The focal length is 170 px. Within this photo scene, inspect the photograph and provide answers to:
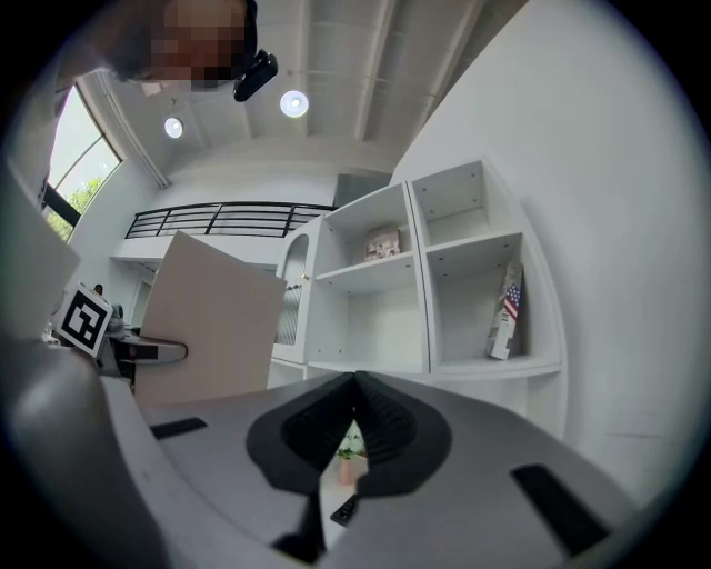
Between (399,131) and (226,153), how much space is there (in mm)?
4474

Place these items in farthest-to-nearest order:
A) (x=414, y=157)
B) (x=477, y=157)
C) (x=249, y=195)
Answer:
(x=249, y=195) > (x=414, y=157) > (x=477, y=157)

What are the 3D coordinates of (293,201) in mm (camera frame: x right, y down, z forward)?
(-1232, -1618, 2966)

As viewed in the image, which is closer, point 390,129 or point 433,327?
point 433,327

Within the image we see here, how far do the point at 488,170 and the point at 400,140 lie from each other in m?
4.85

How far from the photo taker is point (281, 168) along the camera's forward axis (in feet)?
10.58

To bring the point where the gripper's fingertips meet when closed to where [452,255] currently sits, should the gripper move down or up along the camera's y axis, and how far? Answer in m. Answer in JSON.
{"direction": "up", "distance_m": 0.133}

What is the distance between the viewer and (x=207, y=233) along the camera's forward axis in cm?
226.4

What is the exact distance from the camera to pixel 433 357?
1.088 ft

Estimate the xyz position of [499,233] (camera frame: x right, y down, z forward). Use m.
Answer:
(0.345, -0.122, 0.324)

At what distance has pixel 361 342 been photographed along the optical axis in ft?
2.28

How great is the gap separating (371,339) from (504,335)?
0.48 m

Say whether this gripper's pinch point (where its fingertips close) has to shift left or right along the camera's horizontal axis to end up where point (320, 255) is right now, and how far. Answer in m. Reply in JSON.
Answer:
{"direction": "left", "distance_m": 0.146}

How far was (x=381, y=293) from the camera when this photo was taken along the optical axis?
711mm

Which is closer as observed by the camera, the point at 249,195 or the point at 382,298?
the point at 382,298

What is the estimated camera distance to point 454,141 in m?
0.84

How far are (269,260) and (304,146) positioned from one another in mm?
3289

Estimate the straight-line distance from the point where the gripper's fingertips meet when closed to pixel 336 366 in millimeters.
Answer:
410

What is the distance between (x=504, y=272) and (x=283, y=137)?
5404 mm

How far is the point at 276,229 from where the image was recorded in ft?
8.22

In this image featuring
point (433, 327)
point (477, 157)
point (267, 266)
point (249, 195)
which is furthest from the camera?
point (249, 195)

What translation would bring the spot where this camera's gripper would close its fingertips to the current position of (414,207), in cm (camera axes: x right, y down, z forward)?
(19.0, -29.7, 37.9)

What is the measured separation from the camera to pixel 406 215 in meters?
0.70

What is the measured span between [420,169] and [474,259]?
1.32m

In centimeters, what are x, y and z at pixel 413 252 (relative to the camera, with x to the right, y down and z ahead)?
(15.7, -8.7, 44.3)

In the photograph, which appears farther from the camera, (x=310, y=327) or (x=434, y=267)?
(x=310, y=327)

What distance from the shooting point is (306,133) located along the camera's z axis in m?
3.47
